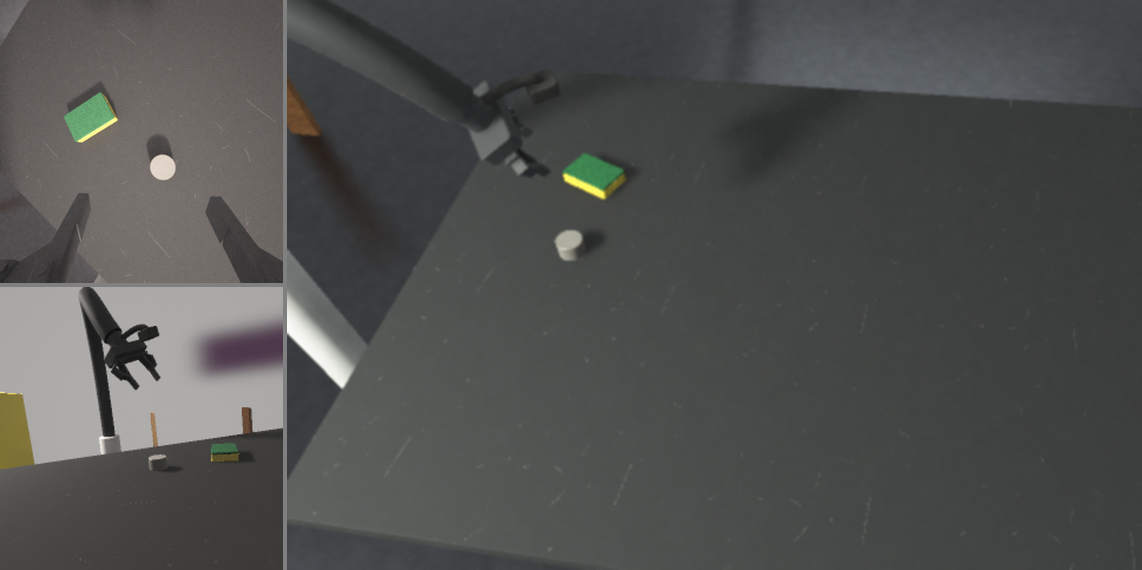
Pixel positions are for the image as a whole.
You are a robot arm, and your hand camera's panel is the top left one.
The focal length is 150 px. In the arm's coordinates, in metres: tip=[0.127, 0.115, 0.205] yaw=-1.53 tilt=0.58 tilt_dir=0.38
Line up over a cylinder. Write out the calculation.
Cylinder: at (162, 167)
Where the gripper would land: (160, 170)
Gap right in the picture ≈ 0.004 m
Gap up in the picture ≈ 0.006 m
Picture right, in the arm's axes = (cos(yaw), sin(yaw)) = (cos(-1.53), sin(-1.53)) = (0.041, -0.999)
Picture up, in the arm's axes = (-sin(yaw), cos(yaw)) = (0.999, 0.041)
Move = gap right · picture right + gap up · picture up = 0.004 · (0.041, -0.999) + 0.006 · (0.999, 0.041) = (0.006, -0.004) m
New position = tip + move = (0.127, 0.115) + (0.006, -0.004) = (0.133, 0.111) m
Distance to move = √(0.006² + (-0.004)²) = 0.007 m
Lined up already (within 0.02 m)? 0.007 < 0.02, so yes
